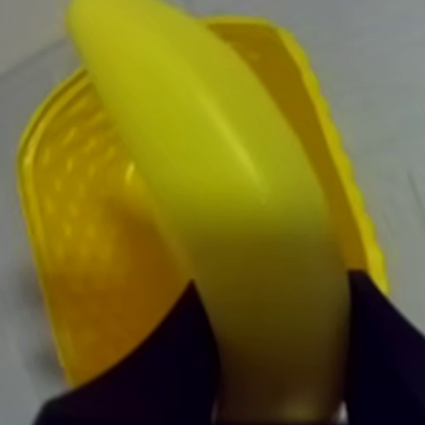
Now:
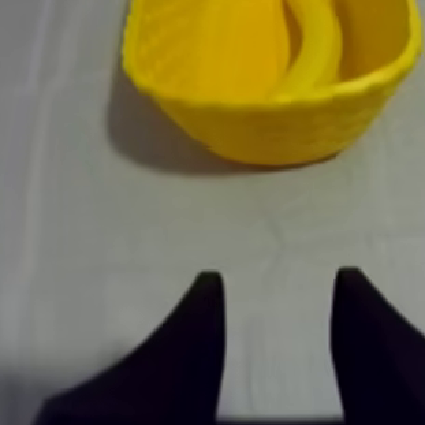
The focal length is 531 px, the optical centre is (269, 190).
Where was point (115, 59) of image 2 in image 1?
hidden
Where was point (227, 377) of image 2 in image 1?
out of view
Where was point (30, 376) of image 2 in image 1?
out of view
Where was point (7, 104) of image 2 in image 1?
out of view
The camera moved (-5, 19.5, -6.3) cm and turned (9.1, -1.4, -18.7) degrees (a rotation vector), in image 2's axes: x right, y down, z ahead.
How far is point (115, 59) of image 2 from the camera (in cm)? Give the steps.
Same point in image 1: hidden, so can't triangulate
Depth ≈ 47.2 cm
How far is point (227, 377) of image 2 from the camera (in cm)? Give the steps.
Same point in image 1: out of view, so can't triangulate
Depth ≈ 34.1 cm
